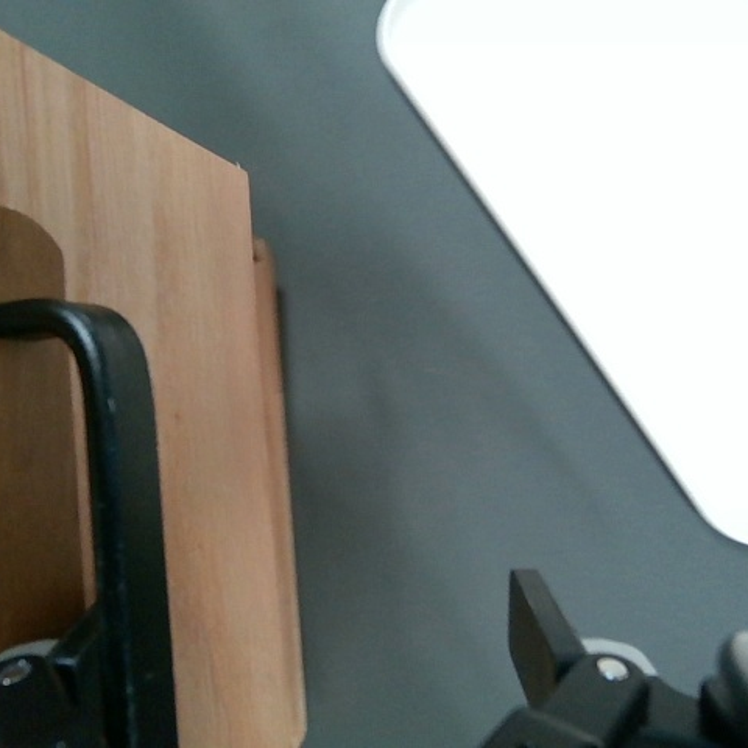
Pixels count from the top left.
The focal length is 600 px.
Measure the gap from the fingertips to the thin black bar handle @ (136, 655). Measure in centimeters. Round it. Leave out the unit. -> 5
